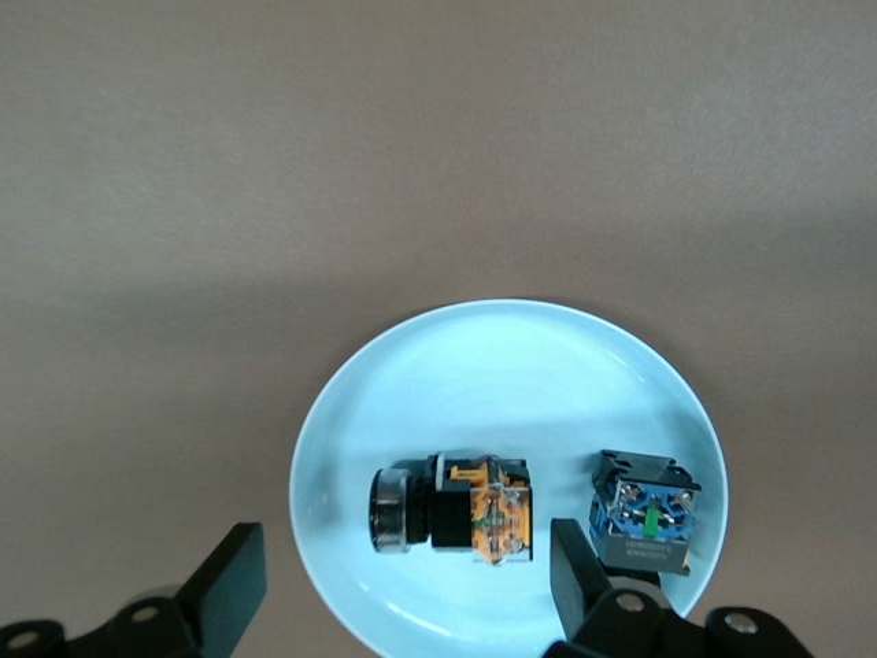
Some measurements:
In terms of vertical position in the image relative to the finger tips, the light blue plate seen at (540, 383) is further up.
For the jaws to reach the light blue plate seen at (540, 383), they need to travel 5.2 cm right, 3.6 cm up and 6.5 cm forward.
